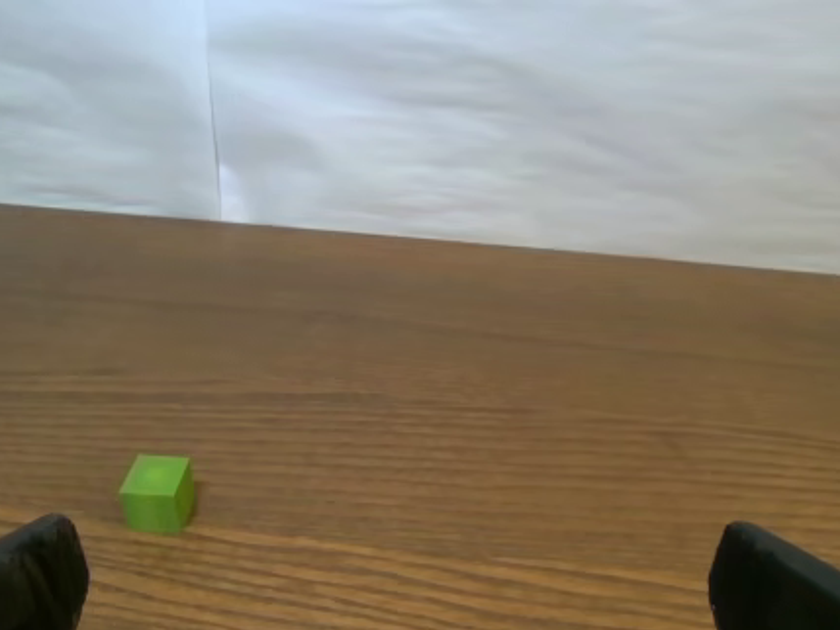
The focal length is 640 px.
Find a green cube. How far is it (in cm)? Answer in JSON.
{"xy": [155, 492], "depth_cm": 30.5}
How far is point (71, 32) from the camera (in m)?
0.560
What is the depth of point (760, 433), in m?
0.408
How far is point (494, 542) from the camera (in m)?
0.322
